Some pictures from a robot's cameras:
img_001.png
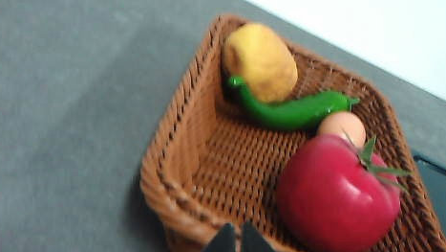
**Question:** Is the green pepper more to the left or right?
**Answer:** Right

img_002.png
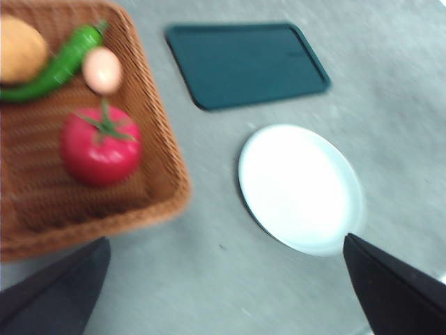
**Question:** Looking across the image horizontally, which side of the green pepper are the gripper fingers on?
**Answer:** Right

